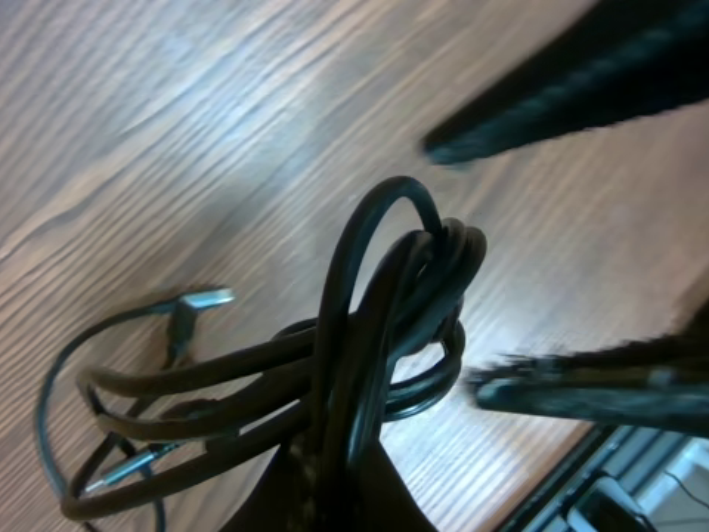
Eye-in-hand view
Q: hey which is further back, the surface at (585,49) or the surface at (536,482)
A: The surface at (536,482)
Q: Give me the range from the camera to the surface at (684,302).
A: About 0.364 meters
Q: Which is nearest the camera out of the surface at (683,121) and the surface at (251,266)?
A: The surface at (251,266)
Q: Taking depth into account, what's the distance between the surface at (251,266) and the surface at (683,121)?
A: About 0.313 meters
Q: Please tell me the depth of the surface at (498,285) as seen from the camera.
A: About 0.326 meters
Q: Tell me if the surface at (563,163) is nearer to the camera than 0.7 meters. Reply YES or NO.
A: YES
